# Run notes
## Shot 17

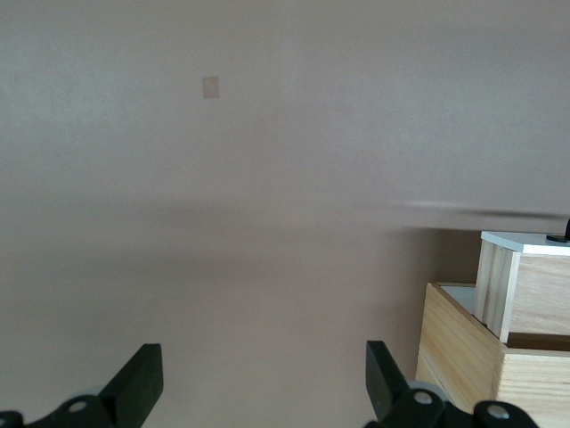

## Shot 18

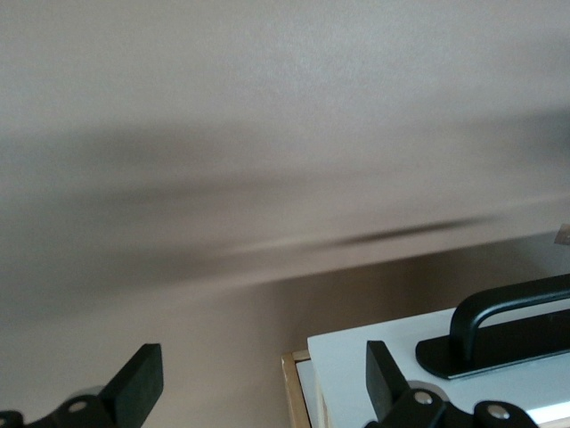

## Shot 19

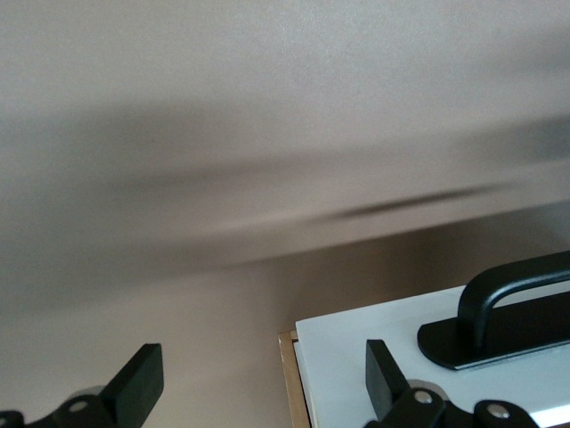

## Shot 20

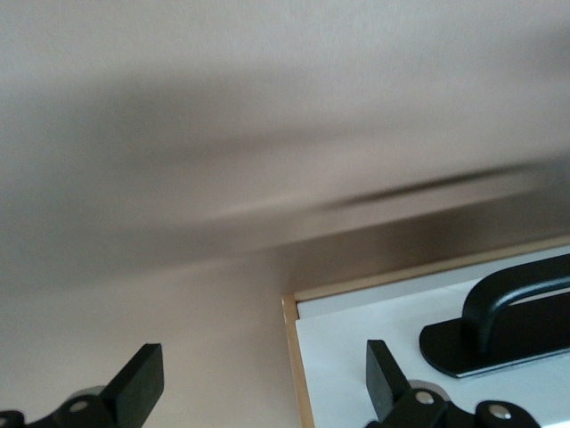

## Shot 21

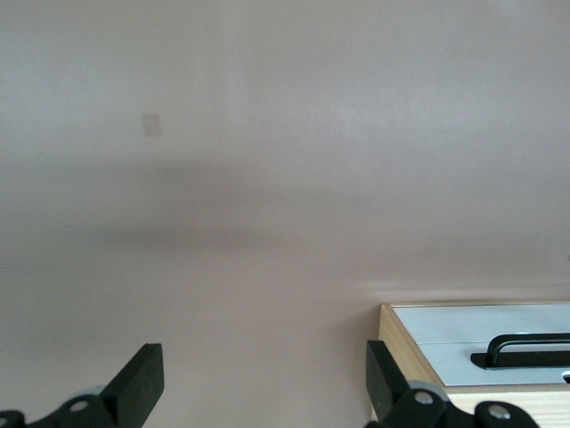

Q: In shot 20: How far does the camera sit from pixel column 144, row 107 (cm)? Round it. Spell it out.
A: Twenty-three centimetres.
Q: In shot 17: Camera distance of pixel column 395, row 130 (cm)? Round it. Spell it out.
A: Fifty centimetres.
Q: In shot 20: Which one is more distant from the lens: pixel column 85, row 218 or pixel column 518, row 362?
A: Pixel column 85, row 218.
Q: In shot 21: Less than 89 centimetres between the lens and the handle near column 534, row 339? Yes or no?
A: Yes.
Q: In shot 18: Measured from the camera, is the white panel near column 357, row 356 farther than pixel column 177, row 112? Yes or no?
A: No.
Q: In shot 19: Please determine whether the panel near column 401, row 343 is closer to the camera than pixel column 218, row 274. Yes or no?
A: Yes.
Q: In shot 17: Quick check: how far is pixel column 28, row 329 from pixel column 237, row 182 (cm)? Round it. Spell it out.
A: Forty-three centimetres.
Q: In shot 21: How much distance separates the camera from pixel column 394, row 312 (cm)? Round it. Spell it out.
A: Fifty-three centimetres.
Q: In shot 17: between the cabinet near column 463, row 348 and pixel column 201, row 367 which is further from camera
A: Pixel column 201, row 367.
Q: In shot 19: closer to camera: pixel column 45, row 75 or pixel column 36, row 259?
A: Pixel column 45, row 75.
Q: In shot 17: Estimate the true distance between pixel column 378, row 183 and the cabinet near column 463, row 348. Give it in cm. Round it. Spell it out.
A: Twenty-four centimetres.
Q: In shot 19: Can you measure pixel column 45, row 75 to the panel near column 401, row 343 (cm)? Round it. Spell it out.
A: Twenty-seven centimetres.
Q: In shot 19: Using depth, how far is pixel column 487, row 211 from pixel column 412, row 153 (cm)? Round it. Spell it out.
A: Ten centimetres.
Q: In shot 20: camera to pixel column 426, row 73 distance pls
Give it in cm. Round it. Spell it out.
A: Twenty-five centimetres.
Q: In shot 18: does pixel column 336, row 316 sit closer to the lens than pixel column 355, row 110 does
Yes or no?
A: No.
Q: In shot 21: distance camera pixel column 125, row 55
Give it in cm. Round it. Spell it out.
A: Forty-five centimetres.
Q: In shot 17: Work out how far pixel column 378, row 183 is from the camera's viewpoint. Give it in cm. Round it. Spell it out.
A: Fifty-one centimetres.
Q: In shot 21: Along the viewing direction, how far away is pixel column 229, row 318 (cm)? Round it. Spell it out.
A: Fifty-six centimetres.
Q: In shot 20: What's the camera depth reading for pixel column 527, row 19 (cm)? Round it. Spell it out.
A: Twenty-four centimetres.
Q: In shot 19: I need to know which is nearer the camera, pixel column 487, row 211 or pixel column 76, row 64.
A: Pixel column 76, row 64.
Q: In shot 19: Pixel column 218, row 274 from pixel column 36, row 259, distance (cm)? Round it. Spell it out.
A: Fourteen centimetres.
